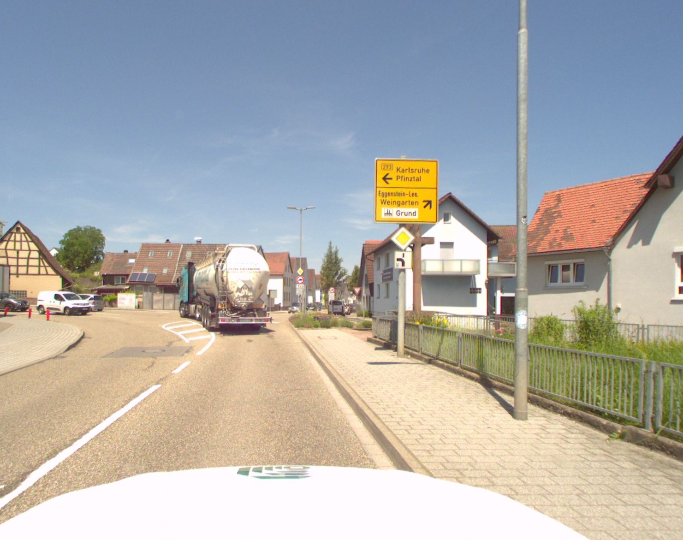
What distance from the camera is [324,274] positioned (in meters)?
51.2

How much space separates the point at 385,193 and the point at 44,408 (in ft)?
27.2

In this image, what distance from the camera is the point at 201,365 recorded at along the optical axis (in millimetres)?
10111

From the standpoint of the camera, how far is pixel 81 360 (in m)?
10.7

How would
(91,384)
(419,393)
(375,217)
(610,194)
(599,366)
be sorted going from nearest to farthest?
1. (599,366)
2. (419,393)
3. (91,384)
4. (375,217)
5. (610,194)

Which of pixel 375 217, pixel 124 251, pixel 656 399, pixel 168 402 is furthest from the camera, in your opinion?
pixel 124 251

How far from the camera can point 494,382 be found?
23.6 ft

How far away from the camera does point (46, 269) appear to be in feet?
140

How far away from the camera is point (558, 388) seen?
6.08 meters

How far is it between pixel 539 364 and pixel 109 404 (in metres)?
6.10

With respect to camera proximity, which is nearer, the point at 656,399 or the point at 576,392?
the point at 656,399

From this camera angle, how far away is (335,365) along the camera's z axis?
9.29 m

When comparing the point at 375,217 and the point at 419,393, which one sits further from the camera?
the point at 375,217

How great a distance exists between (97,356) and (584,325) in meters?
12.9

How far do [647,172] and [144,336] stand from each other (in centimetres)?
2232

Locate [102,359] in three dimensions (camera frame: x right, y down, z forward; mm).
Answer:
(-6412, 2345, 10934)

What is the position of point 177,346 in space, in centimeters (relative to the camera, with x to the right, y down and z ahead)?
(-557, 254, 1425)

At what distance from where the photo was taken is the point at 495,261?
120 feet

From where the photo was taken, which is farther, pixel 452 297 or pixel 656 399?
pixel 452 297

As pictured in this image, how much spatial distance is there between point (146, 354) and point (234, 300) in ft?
20.7

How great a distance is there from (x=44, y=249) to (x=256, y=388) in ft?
191

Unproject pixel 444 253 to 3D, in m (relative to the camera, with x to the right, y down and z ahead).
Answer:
(6.70, -1.00, 32.42)

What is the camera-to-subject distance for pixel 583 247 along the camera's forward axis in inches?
815
